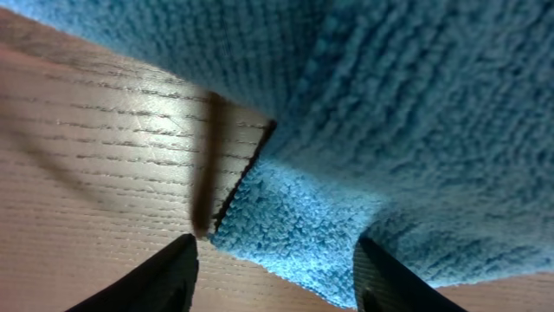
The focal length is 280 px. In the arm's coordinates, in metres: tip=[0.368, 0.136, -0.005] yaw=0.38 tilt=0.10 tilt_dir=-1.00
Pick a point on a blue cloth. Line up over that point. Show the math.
Blue cloth: pixel (401, 85)
Going straight down, the gripper lands at: (273, 246)
Gap right in the image ≈ 0.028 m
Gap up in the image ≈ 0.061 m
Image right, in the arm's axes = (cos(yaw), sin(yaw)) = (cos(0.38), sin(0.38)) = (0.929, 0.371)
Image up, in the arm's axes = (-sin(yaw), cos(yaw)) = (-0.371, 0.929)
Move = gap right × image right + gap up × image up = 0.028 × (0.929, 0.371) + 0.061 × (-0.371, 0.929) = (0.003, 0.067) m
New position = tip + move = (0.368, 0.136) + (0.003, 0.067) = (0.371, 0.203) m
Distance to move = √(0.003² + 0.067²) = 0.067 m
Already lined up (within 0.02 m)? 0.067 ≥ 0.02, so no
